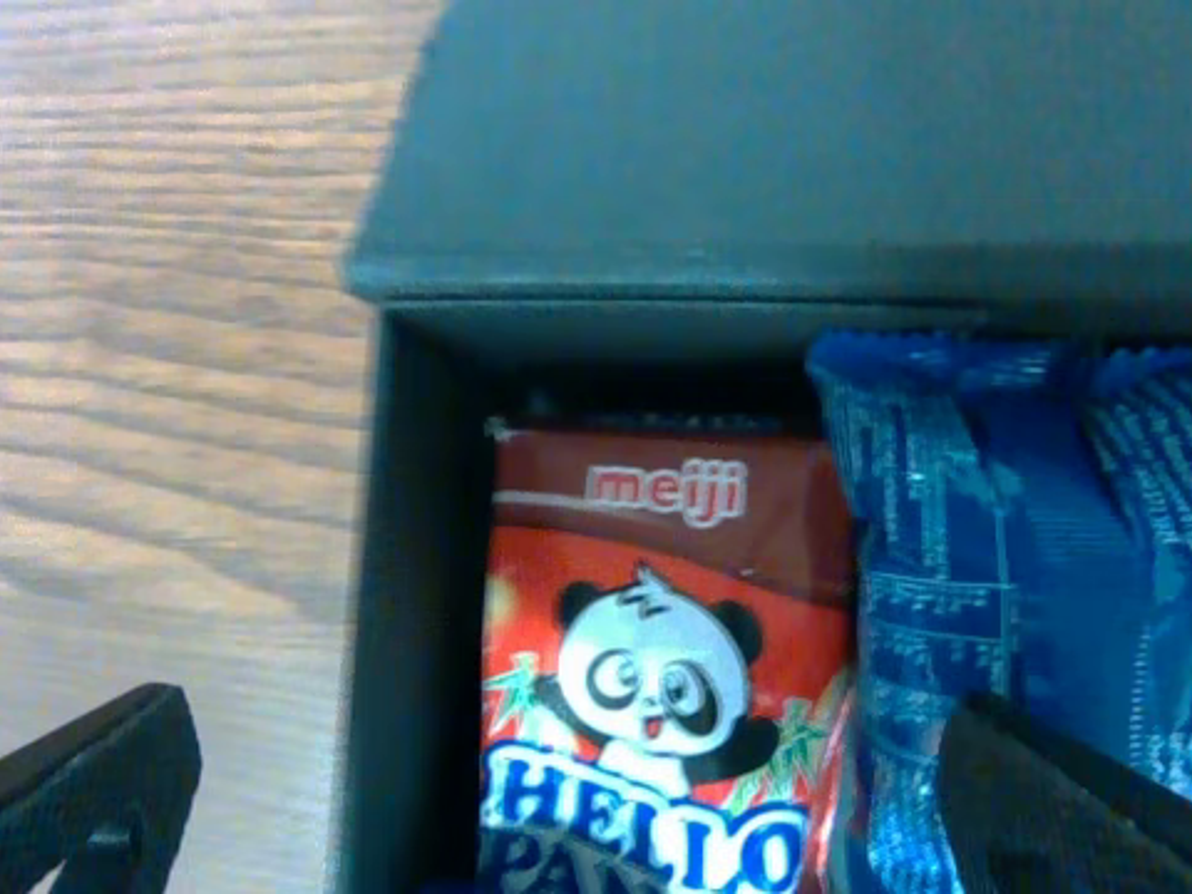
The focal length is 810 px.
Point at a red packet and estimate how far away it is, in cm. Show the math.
Location: (666, 636)
Opposite edges: (485, 660), (845, 666)
Apparent size = sqrt((845 - 485)^2 + (666 - 660)^2) = 360 px
Real size: about 5.5 cm
Depth = focal length * real size / apparent size = 810 * 5.5 / 360 = 12.4 cm
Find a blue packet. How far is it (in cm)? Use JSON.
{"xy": [1041, 458], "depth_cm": 9.8}
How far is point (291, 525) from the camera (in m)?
0.20
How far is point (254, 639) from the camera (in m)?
0.20
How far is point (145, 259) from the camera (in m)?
0.22
